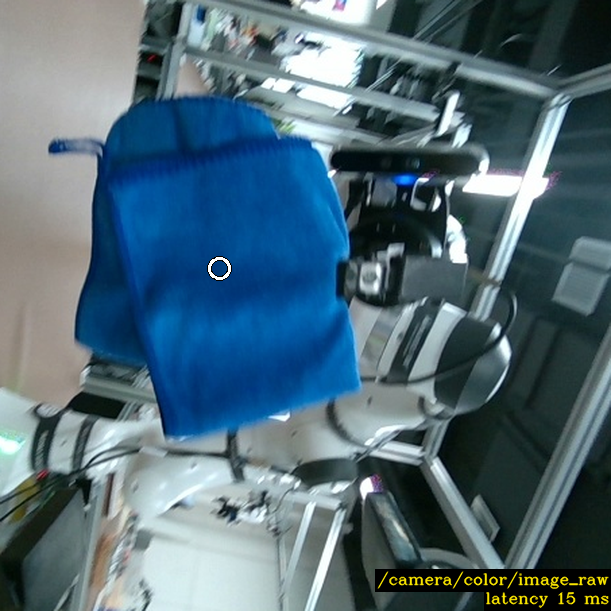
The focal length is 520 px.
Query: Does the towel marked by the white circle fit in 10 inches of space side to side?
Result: yes
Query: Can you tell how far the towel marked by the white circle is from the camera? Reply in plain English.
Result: 10.0 inches or so.
